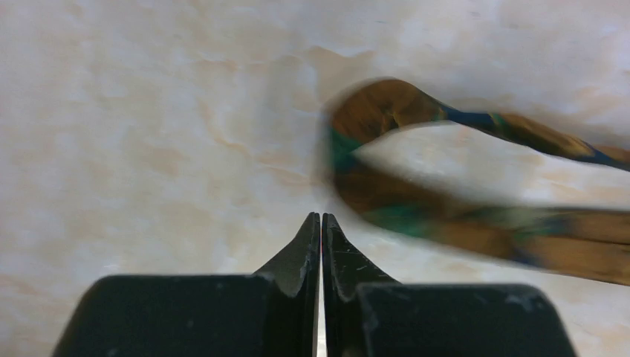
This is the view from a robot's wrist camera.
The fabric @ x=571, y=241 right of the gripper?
yes
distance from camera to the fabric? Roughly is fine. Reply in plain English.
0.18 m from the camera.
